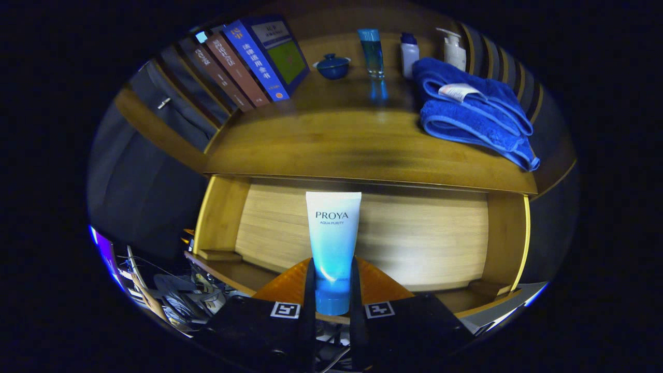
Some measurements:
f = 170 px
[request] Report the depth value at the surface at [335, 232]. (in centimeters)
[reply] 11.6
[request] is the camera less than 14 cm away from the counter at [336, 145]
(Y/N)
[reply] N
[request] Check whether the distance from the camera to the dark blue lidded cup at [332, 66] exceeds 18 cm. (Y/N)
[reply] Y
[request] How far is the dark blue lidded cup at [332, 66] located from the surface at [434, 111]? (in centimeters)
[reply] 21.6
